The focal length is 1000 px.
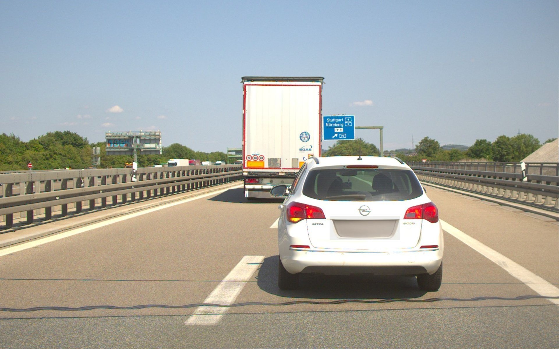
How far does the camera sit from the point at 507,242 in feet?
56.6

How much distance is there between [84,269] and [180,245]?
3.71m

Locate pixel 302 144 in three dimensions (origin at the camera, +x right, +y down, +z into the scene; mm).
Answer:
(770, -828, 31491)

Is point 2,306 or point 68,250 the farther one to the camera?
point 68,250

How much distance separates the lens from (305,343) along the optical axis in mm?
7972

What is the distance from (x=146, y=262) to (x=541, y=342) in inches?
279

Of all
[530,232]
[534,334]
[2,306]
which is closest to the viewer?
[534,334]

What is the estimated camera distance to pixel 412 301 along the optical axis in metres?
10.3

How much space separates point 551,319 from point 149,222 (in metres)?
13.9

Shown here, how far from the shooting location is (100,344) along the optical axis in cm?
792

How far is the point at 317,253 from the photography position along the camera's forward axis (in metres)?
9.45

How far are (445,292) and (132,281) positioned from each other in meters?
3.94

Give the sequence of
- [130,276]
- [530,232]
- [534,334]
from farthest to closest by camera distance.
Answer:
[530,232] → [130,276] → [534,334]

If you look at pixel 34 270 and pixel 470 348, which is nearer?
pixel 470 348

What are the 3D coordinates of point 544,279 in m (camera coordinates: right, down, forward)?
(3.23, 1.31, 12.08)

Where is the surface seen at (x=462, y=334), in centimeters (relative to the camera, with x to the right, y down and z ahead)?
(154, 136, 830)

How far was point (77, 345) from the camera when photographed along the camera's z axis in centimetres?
795

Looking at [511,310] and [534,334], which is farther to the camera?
[511,310]

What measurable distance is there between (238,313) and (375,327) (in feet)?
4.64

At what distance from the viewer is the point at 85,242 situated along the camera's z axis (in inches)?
671

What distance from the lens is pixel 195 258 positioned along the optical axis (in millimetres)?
14325

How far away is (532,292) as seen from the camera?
36.3 feet

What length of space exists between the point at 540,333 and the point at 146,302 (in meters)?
3.94
